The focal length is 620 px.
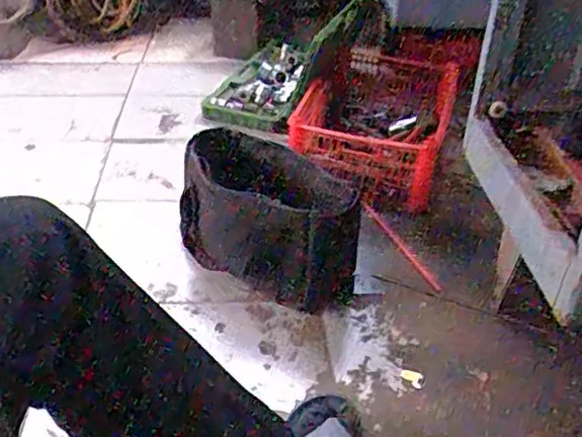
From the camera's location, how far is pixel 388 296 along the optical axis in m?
1.003

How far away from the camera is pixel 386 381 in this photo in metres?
0.858

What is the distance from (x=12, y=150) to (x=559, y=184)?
3.632 feet

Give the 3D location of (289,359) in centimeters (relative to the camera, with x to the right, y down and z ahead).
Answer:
(-0.2, 20.3, 89.0)

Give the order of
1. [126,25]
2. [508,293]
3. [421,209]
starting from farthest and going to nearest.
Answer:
[126,25] > [421,209] > [508,293]

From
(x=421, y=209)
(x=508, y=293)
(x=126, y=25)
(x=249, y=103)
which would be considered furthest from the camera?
(x=126, y=25)

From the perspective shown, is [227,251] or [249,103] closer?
[227,251]

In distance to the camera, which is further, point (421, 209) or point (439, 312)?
point (421, 209)

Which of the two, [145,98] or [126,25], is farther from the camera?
[126,25]

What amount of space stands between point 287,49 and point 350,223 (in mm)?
859

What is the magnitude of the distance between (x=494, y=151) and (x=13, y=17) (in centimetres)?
141.0

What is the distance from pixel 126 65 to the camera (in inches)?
67.36

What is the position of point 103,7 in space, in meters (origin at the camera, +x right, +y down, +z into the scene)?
(-0.541, -0.610, 1.765)

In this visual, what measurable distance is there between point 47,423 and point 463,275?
661 millimetres

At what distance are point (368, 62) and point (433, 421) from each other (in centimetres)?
84.5

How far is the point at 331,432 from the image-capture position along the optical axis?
71.8 centimetres

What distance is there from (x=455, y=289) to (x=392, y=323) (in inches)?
5.01

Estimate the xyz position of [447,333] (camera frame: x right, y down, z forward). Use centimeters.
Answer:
(23.2, 17.0, 92.6)

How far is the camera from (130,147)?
4.547 ft

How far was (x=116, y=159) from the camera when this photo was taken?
1.332 m

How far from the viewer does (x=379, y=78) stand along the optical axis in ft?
4.547

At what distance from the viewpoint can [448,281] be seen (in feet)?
3.352

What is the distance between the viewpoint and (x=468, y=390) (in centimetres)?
85.1
